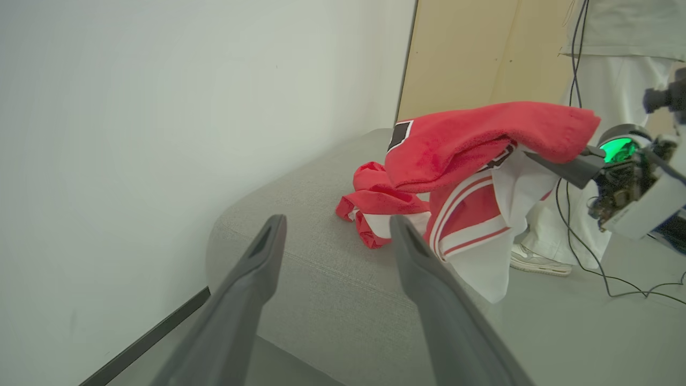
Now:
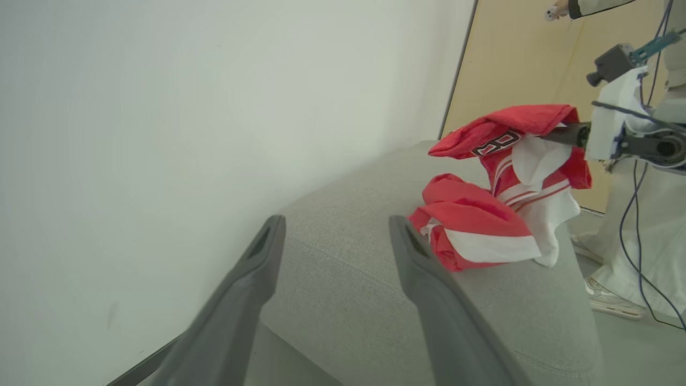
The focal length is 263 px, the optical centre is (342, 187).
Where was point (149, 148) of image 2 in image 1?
[91, 163]
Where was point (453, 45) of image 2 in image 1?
[397, 38]
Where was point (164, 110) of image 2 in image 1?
[102, 127]
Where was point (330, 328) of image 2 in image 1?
[275, 308]
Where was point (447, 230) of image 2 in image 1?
[364, 214]
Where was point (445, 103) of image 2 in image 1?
[395, 93]
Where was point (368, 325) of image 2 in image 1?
[305, 300]
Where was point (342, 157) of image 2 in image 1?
[291, 154]
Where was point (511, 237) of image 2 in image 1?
[411, 215]
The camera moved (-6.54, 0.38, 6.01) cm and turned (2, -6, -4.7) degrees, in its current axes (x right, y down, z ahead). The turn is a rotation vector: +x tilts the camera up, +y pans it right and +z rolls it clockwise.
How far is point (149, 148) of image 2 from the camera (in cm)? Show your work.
Match in image 1: (91, 163)
Lens distortion: too large to triangulate
Depth ≈ 36.8 cm
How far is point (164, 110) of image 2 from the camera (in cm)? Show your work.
Match in image 1: (102, 127)
Lens distortion: too large to triangulate
Depth ≈ 36.6 cm
